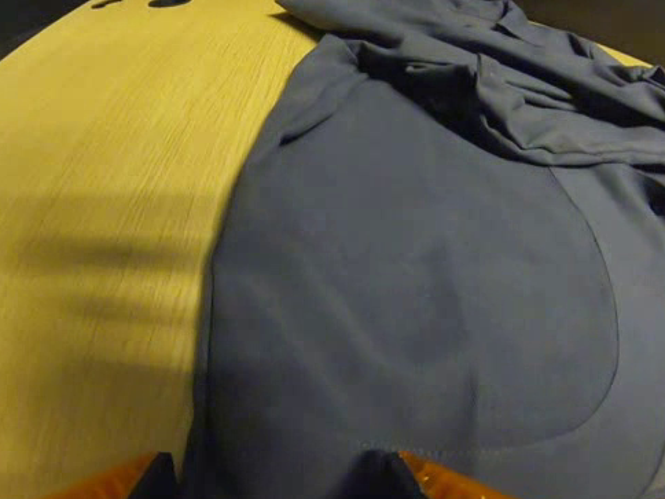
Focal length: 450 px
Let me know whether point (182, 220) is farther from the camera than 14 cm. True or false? True
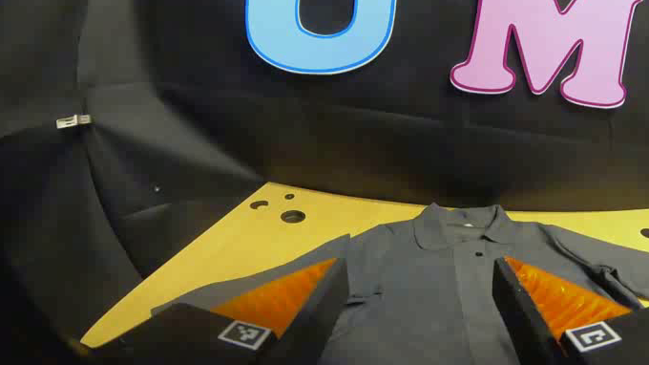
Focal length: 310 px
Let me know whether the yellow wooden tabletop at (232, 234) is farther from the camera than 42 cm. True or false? True
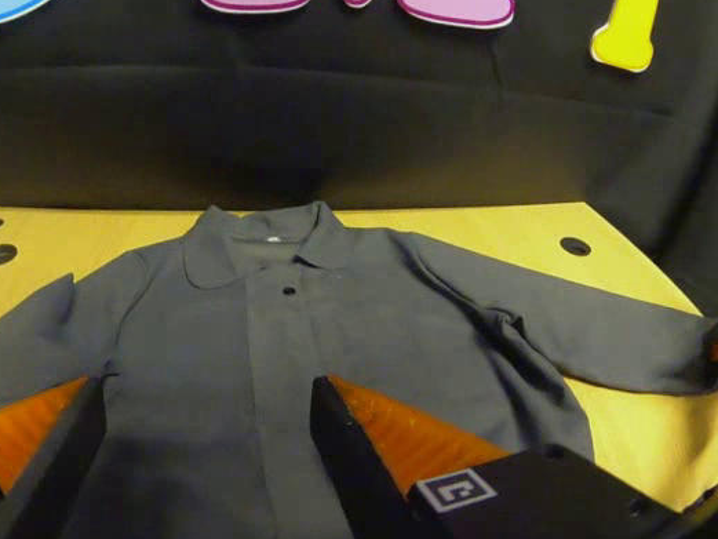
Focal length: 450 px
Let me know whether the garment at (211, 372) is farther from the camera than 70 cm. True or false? False
